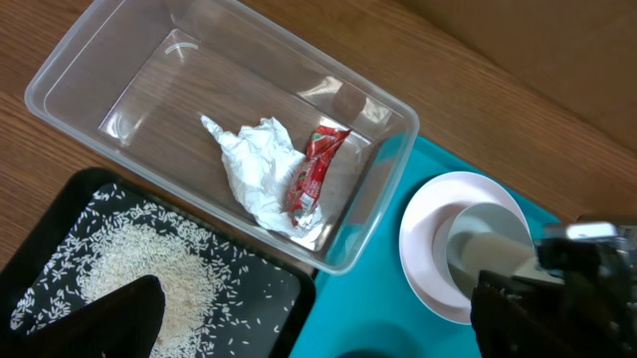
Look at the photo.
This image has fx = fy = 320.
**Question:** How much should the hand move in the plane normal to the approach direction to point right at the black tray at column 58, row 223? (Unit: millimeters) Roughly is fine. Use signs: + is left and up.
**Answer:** 265, -110

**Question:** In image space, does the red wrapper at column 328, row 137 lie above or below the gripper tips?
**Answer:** above

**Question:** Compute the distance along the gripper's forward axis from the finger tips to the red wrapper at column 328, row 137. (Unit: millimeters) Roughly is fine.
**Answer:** 308

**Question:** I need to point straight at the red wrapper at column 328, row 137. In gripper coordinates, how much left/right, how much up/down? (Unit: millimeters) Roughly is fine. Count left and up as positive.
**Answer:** -12, -55

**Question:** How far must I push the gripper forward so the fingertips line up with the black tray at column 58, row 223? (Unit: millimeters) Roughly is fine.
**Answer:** 201

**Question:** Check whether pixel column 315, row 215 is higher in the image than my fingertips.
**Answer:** yes

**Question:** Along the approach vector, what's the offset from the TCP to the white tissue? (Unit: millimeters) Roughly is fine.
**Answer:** 250

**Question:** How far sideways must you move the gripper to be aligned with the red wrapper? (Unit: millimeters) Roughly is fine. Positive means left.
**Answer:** -12

